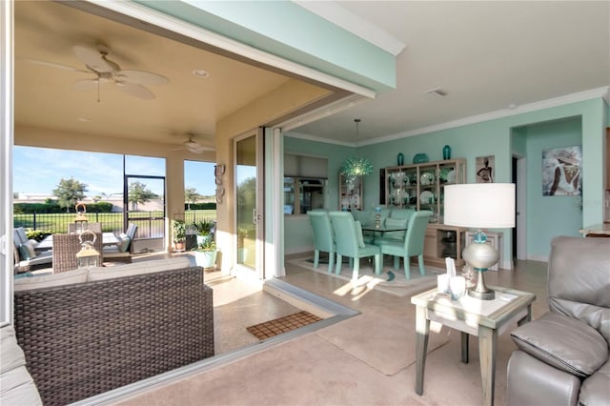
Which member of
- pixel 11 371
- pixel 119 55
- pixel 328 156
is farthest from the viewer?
pixel 328 156

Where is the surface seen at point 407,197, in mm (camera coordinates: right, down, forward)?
(2138, -109, 6047)

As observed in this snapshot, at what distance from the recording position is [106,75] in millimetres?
2832

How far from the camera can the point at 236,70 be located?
3.09 metres

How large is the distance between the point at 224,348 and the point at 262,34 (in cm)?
239

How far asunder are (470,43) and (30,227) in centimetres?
819

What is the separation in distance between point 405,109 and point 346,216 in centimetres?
205

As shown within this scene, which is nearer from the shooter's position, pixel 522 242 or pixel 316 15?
pixel 316 15

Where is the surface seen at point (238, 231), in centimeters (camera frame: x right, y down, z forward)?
(-109, 46, 476)

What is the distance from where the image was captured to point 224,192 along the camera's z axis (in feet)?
16.1

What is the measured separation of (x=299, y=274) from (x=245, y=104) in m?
2.70

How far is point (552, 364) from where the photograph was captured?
4.09 feet

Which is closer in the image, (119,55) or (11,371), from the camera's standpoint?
(11,371)

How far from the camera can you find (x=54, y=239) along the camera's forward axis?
3812 mm

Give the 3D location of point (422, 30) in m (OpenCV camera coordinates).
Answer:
(1.01, -1.47, 2.48)

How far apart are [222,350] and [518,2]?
3.56m

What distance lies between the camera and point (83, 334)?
1641 millimetres

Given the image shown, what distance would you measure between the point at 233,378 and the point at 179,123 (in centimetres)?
474

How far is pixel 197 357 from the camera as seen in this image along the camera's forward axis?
2090mm

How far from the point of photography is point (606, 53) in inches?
116

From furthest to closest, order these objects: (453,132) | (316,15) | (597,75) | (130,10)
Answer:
(453,132), (597,75), (316,15), (130,10)

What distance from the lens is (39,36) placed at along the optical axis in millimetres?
2494

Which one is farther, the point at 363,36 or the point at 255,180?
the point at 255,180
